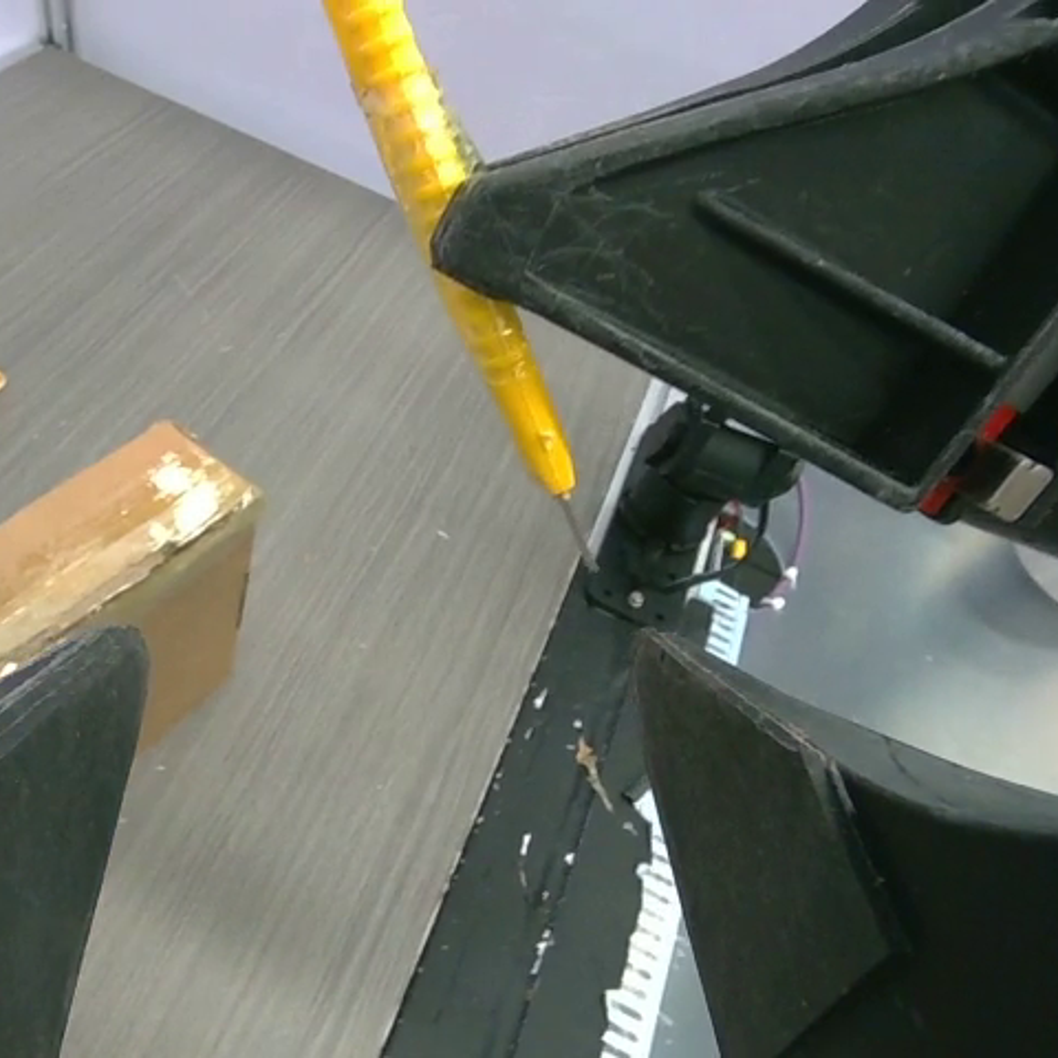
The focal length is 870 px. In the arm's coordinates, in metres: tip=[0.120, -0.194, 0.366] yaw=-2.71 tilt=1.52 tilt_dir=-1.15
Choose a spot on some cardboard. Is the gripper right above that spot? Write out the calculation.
Cardboard: pixel (142, 541)
Where the gripper would land: (252, 992)
Error right in the picture ≈ -0.069 m
Error up in the picture ≈ 0.134 m
Picture right, in the arm's axes = (cos(yaw), sin(yaw)) = (cos(-2.71), sin(-2.71)) = (-0.908, -0.418)
Picture up, in the arm's axes = (-sin(yaw), cos(yaw)) = (0.418, -0.908)
Move = error right × picture right + error up × picture up = -0.069 × (-0.908, -0.418) + 0.134 × (0.418, -0.908) = (0.119, -0.093) m
Goal = tip + move = (0.120, -0.194) + (0.119, -0.093) = (0.239, -0.287) m
Distance to move = √(0.119² + (-0.093)²) = 0.151 m
Lined up (within 0.02 m)? 0.151 ≥ 0.02, so no
